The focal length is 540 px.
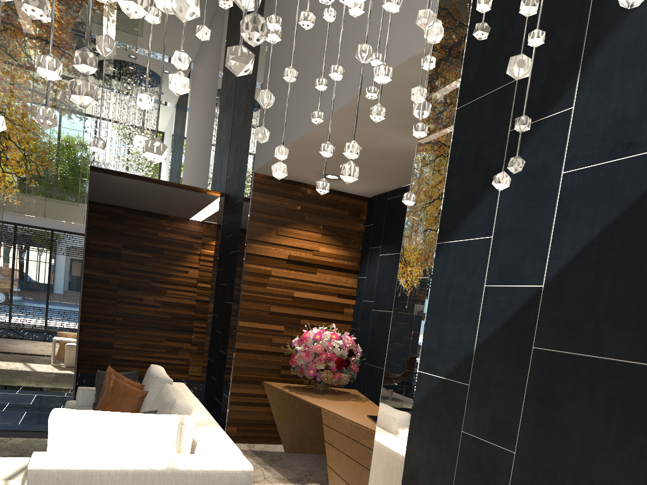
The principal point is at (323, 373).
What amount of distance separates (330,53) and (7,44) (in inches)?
127

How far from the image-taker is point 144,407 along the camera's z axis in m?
4.19

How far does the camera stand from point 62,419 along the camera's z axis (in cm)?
263

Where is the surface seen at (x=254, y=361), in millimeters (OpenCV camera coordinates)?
(-727, -124, 5723)

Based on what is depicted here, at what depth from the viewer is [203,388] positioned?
7044 millimetres

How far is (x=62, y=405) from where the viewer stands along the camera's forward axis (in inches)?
251

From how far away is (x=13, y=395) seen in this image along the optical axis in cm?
617

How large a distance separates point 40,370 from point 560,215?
6041 millimetres

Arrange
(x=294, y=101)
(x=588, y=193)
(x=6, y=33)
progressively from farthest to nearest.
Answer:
1. (x=6, y=33)
2. (x=294, y=101)
3. (x=588, y=193)

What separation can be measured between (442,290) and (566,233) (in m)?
0.65

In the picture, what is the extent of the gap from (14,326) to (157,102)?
3023 millimetres

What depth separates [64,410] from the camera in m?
2.69

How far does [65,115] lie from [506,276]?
4.94 metres

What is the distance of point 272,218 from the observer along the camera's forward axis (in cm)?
559

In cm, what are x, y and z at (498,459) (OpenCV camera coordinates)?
(61, 30, 190)

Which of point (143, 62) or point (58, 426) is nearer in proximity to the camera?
point (58, 426)

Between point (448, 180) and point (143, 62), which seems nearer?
point (448, 180)

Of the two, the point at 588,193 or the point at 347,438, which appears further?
the point at 347,438

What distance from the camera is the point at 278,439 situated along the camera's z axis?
19.6ft

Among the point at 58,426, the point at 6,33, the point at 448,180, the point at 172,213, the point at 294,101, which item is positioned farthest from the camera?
the point at 172,213

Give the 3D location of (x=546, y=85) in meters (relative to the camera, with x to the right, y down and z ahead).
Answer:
(0.74, -0.96, 1.82)

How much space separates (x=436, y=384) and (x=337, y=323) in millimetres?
3822

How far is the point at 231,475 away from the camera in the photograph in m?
2.74
